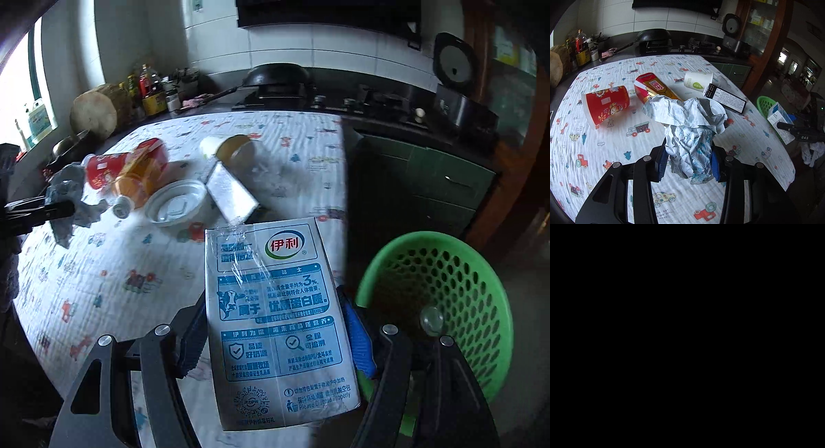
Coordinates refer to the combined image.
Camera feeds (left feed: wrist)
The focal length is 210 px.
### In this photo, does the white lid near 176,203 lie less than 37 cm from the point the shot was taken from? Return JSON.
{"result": true}

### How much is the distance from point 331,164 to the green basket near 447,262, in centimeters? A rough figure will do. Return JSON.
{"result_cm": 25}

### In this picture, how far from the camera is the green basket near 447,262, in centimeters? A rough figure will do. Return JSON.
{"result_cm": 25}

